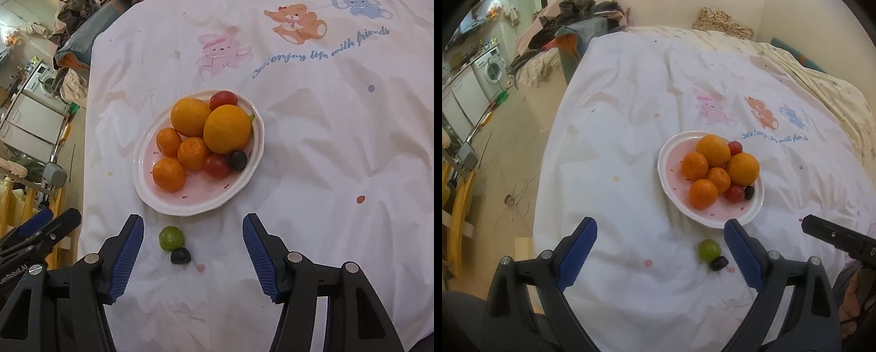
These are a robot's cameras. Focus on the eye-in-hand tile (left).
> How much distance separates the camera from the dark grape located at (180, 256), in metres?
Approximately 0.225 metres.
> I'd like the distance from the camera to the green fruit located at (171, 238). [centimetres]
That's 23.5 centimetres.
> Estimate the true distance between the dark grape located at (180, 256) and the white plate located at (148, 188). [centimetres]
Just about 10.8 centimetres.
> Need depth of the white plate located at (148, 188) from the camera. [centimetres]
Roughly 27.6 centimetres.
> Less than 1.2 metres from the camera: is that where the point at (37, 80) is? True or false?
false
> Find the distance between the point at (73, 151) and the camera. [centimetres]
Approximately 165.0 centimetres.
